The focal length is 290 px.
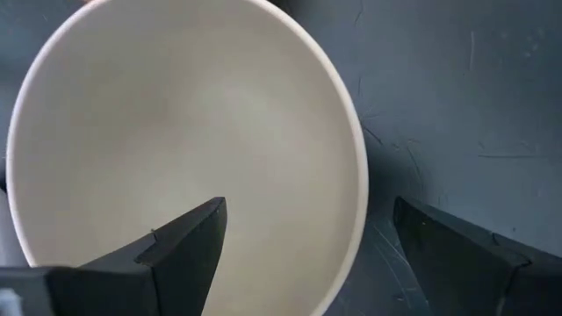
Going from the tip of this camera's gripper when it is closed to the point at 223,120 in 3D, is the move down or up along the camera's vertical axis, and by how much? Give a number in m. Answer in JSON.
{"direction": "up", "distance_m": 0.041}

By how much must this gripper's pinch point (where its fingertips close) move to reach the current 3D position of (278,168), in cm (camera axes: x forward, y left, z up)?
(5.1, 1.2, 1.4)

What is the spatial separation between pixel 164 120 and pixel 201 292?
110 millimetres

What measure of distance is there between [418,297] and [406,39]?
14.4cm

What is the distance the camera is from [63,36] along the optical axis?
11.3 cm

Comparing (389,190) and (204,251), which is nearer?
(204,251)

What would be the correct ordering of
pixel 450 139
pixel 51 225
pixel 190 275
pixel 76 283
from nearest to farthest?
pixel 76 283
pixel 190 275
pixel 51 225
pixel 450 139

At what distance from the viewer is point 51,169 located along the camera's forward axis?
0.438 feet

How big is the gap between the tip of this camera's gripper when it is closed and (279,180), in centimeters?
5.3

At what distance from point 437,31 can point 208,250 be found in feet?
0.52

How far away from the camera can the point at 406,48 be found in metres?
0.16

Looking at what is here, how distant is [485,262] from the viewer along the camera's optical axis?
0.06 m

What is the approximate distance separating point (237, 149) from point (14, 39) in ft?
0.65

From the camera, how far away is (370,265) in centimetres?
16.6

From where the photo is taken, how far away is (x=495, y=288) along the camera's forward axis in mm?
62

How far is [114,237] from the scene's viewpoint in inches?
6.01

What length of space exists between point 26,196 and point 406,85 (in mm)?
194

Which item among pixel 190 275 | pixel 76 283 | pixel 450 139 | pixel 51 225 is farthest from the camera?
pixel 450 139

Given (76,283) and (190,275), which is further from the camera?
(190,275)

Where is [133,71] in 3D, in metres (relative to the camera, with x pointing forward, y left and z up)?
(0.140, 0.073, 0.044)

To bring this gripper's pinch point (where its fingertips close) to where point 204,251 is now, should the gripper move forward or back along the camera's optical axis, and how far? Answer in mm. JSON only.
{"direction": "back", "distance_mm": 25}

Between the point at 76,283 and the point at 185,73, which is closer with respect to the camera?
the point at 76,283

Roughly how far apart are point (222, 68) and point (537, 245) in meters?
0.19

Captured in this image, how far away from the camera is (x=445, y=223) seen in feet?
0.26

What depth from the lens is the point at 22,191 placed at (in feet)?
0.41

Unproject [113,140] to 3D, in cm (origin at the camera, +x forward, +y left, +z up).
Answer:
(15.4, 9.1, 1.1)

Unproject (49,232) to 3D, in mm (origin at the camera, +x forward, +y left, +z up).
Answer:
(132, 108, -34)
